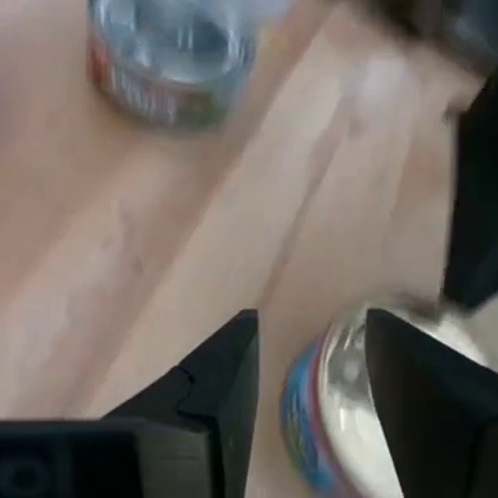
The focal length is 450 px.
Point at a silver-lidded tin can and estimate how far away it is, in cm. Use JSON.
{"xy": [172, 53], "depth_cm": 19.6}
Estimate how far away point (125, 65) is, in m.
0.20
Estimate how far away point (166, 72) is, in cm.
19.6
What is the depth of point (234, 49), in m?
0.21
